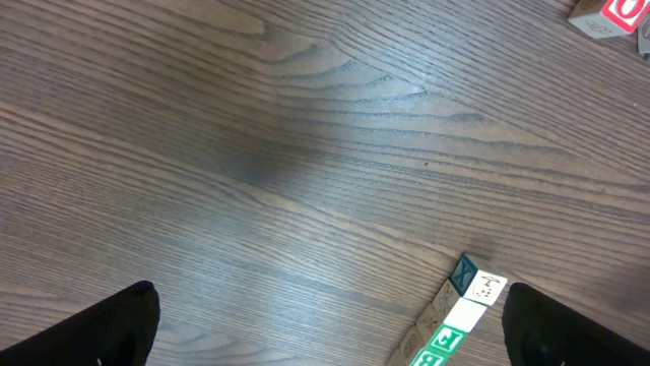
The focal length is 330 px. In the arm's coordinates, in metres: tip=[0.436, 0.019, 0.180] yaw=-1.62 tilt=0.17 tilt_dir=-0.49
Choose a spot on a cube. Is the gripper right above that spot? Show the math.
Cube: at (605, 18)
Spot straight below the gripper: (308, 158)
Gap right in the image ~ 0.204 m
Gap up in the image ~ 0.104 m
Image right, in the arm's axes = (cos(yaw), sin(yaw)) = (cos(-1.62), sin(-1.62)) = (-0.049, -0.999)
Image up, in the arm's axes = (-sin(yaw), cos(yaw)) = (0.999, -0.049)
Move = gap right * image right + gap up * image up = 0.204 * (-0.049, -0.999) + 0.104 * (0.999, -0.049) = (0.094, -0.209) m
Goal = tip + move = (0.436, 0.019) + (0.094, -0.209) = (0.530, -0.190) m
Length of the move = sqrt(0.094**2 + (-0.209)**2) = 0.229 m
Lined up (within 0.02 m)? 0.229 >= 0.02, so no
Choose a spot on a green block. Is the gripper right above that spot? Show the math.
Green block: at (445, 342)
Spot straight below the gripper: (308, 158)
Gap right in the image ~ 0.123 m
Gap up in the image ~ -0.167 m
Image right, in the arm's axes = (cos(yaw), sin(yaw)) = (cos(-1.62), sin(-1.62)) = (-0.049, -0.999)
Image up, in the arm's axes = (-sin(yaw), cos(yaw)) = (0.999, -0.049)
Move = gap right * image right + gap up * image up = 0.123 * (-0.049, -0.999) + (-0.167) * (0.999, -0.049) = (-0.173, -0.115) m
Goal = tip + move = (0.436, 0.019) + (-0.173, -0.115) = (0.263, -0.096) m
Length of the move = sqrt((-0.173)**2 + (-0.115)**2) = 0.208 m
Lined up (within 0.02 m)? 0.208 >= 0.02, so no
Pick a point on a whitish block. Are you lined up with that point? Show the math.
Whitish block: at (479, 281)
Spot straight below the gripper: (308, 158)
Gap right in the image ~ 0.146 m
Gap up in the image ~ -0.102 m
Image right, in the arm's axes = (cos(yaw), sin(yaw)) = (cos(-1.62), sin(-1.62)) = (-0.049, -0.999)
Image up, in the arm's axes = (-sin(yaw), cos(yaw)) = (0.999, -0.049)
Move = gap right * image right + gap up * image up = 0.146 * (-0.049, -0.999) + (-0.102) * (0.999, -0.049) = (-0.109, -0.141) m
Goal = tip + move = (0.436, 0.019) + (-0.109, -0.141) = (0.327, -0.122) m
Length of the move = sqrt((-0.109)**2 + (-0.141)**2) = 0.178 m
Lined up (within 0.02 m)? 0.178 >= 0.02, so no
